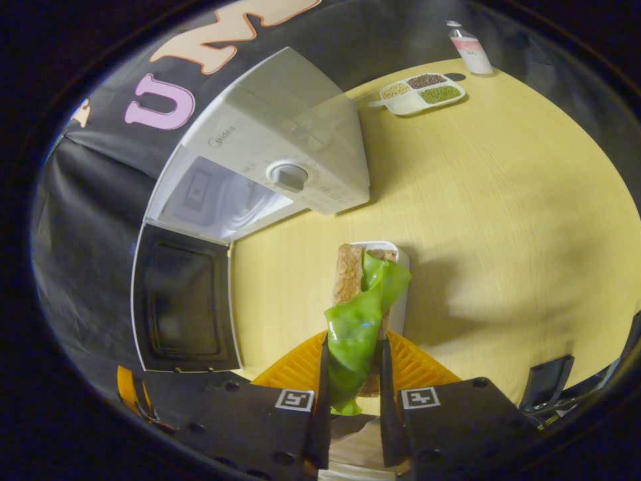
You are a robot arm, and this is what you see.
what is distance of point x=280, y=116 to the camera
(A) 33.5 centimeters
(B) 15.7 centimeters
B
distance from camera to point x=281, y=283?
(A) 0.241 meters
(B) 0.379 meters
B
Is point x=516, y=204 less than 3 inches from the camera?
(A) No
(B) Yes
A
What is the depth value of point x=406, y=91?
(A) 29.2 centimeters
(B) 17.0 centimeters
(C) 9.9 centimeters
A
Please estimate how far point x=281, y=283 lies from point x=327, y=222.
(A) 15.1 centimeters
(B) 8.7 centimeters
A
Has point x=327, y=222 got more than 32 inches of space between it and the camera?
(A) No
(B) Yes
A
